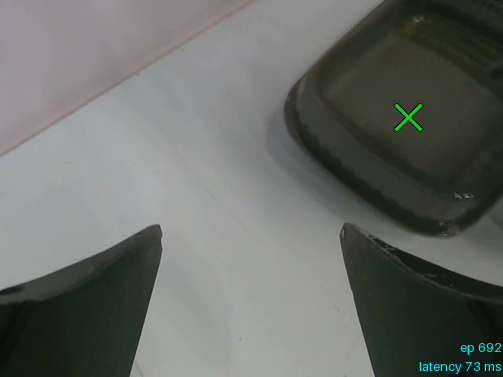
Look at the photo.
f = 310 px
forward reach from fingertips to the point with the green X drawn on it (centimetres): 26.7
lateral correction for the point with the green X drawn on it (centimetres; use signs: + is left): -21.9
